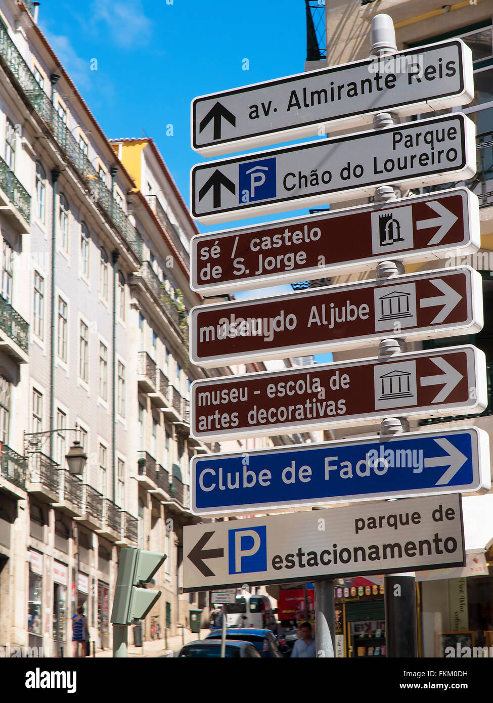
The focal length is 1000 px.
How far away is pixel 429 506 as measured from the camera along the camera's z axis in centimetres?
486

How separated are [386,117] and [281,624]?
3529 centimetres

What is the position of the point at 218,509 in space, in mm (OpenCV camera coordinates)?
(-153, 853, 5414)

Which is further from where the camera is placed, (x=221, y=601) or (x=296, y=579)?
(x=221, y=601)

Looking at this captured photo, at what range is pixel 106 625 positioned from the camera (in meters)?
36.3

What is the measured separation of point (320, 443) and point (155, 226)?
43463 millimetres

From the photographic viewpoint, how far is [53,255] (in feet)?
110

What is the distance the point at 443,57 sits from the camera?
5.67 meters

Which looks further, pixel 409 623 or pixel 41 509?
pixel 41 509

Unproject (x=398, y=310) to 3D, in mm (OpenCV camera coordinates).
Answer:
(825, -221, 5422)

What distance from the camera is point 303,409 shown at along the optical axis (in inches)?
215

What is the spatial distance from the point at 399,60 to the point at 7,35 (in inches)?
1051

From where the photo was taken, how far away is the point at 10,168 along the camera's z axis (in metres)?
30.2

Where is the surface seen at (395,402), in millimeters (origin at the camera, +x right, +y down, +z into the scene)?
(784, 268, 5273)

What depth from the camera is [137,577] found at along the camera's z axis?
24.8 ft

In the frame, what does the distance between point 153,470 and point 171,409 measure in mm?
4700

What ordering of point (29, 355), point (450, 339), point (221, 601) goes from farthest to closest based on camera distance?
1. point (29, 355)
2. point (221, 601)
3. point (450, 339)

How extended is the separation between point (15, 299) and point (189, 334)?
82.0 ft

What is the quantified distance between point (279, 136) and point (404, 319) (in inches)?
58.2

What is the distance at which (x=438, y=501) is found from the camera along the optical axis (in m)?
4.84

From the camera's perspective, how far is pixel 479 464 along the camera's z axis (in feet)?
16.1

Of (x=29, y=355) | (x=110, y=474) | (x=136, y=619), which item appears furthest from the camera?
(x=110, y=474)

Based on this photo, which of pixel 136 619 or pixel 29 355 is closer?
pixel 136 619
